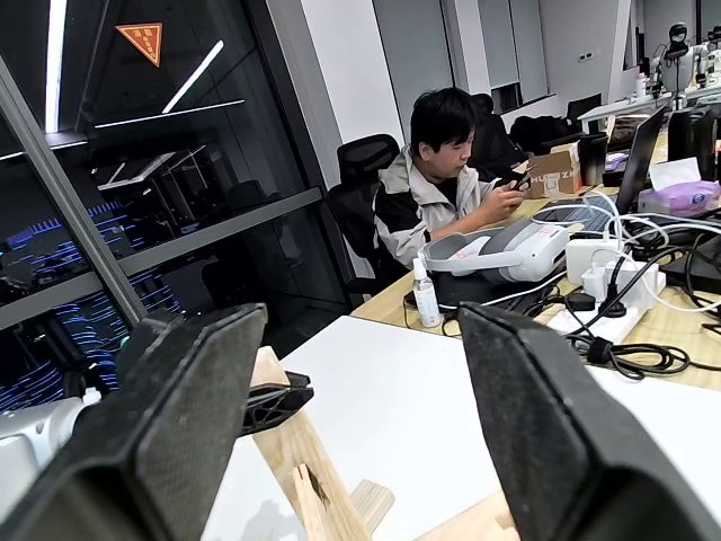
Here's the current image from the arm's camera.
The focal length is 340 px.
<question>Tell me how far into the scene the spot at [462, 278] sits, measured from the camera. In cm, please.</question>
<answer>77.3 cm</answer>
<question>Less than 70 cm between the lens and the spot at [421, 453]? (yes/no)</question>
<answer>Yes</answer>
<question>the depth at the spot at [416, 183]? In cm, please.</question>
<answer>113.1 cm</answer>
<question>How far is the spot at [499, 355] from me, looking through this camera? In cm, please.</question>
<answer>7.5 cm</answer>
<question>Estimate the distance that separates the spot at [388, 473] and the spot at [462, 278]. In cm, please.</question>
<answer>48.6 cm</answer>
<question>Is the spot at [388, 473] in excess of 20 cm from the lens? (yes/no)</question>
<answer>Yes</answer>
